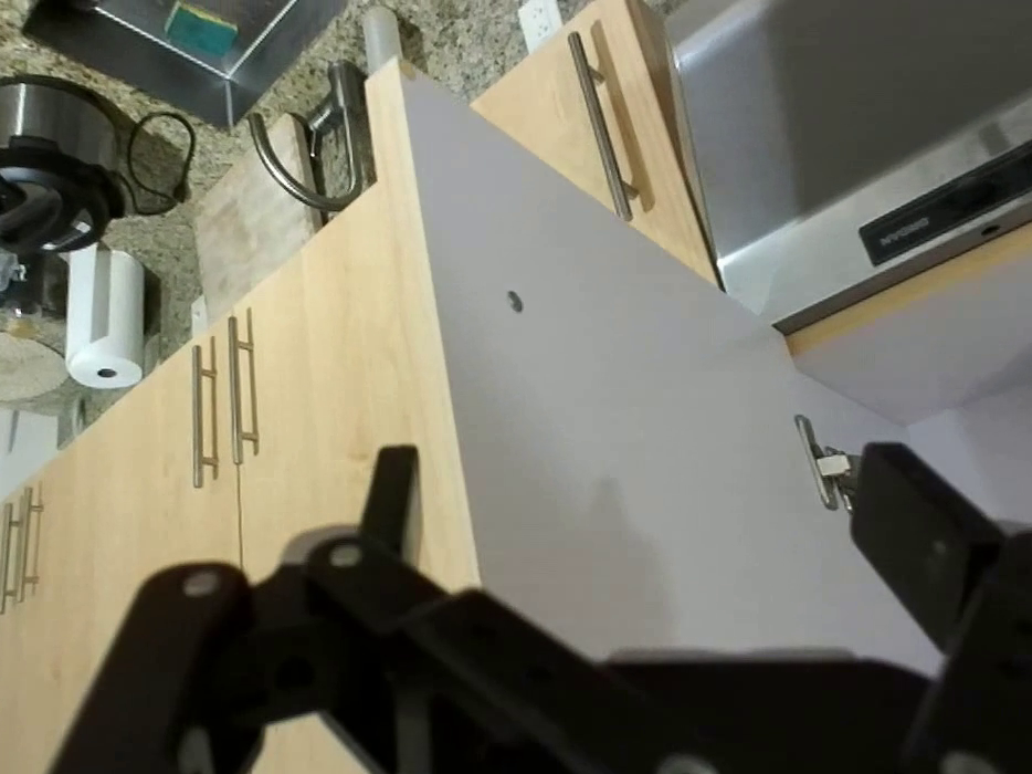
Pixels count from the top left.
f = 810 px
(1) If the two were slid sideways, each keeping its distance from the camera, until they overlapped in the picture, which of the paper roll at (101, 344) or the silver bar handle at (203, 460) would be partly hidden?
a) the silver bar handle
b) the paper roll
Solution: b)
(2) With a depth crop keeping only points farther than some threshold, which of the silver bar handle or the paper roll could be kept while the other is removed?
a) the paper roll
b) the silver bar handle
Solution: a)
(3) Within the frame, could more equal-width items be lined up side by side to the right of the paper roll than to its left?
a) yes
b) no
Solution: a)
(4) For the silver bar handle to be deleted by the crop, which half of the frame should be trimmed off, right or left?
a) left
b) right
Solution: a)
